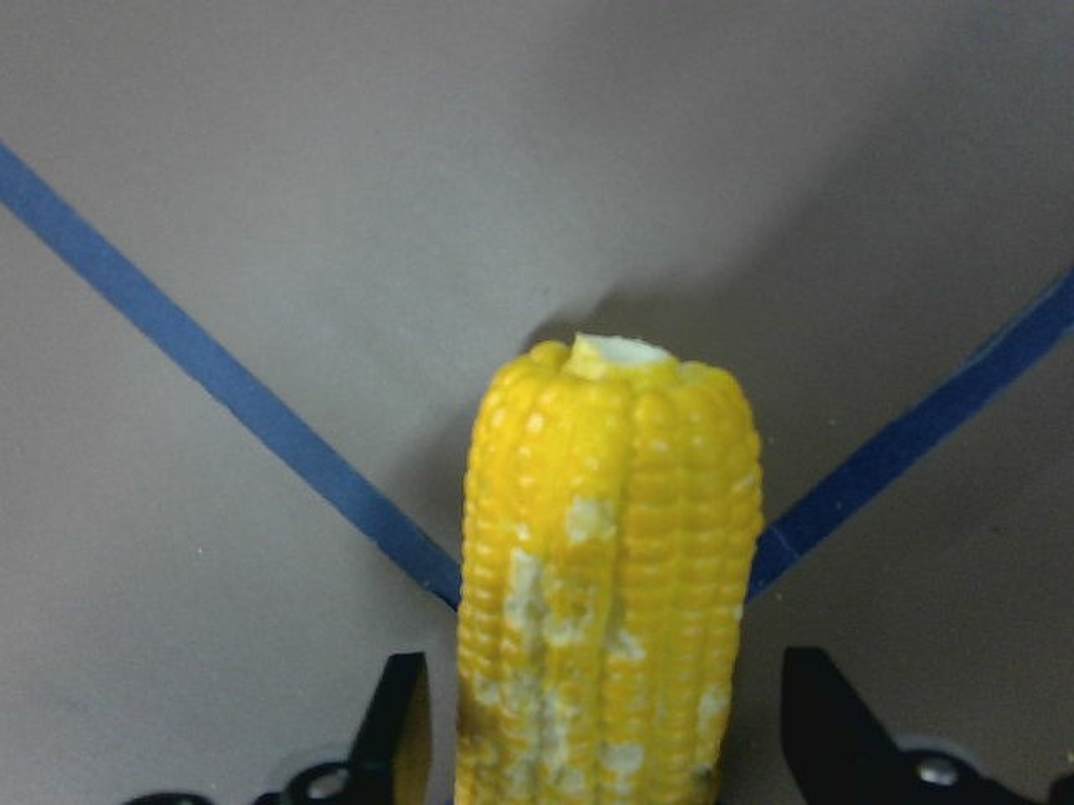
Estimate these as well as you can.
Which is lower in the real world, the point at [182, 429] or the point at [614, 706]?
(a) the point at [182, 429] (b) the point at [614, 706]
a
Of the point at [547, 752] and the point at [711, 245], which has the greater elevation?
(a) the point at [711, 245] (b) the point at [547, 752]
b
